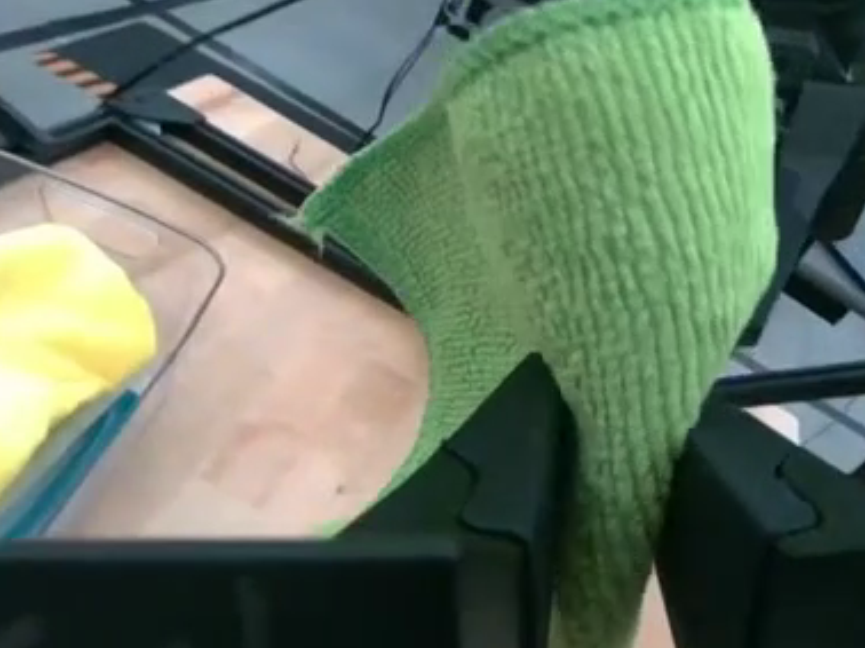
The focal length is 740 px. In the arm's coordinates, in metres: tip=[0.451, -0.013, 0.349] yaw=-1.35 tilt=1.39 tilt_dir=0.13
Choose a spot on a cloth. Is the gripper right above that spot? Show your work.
Cloth: pixel (593, 163)
Spot straight below the gripper: (598, 389)
Offset right in the picture: about -0.019 m
Offset up in the picture: about -0.003 m
Picture right, in the arm's axes = (cos(yaw), sin(yaw)) = (cos(-1.35), sin(-1.35)) = (0.219, -0.976)
Picture up, in the arm's axes = (-sin(yaw), cos(yaw)) = (0.976, 0.219)
Move = offset right * picture right + offset up * picture up = -0.019 * (0.219, -0.976) + (-0.003) * (0.976, 0.219) = (-0.007, 0.018) m
New position = tip + move = (0.451, -0.013) + (-0.007, 0.018) = (0.444, 0.005) m
Length of the move = sqrt((-0.007)^2 + 0.018^2) = 0.019 m
Lined up (within 0.02 m)? 0.019 < 0.02, so yes
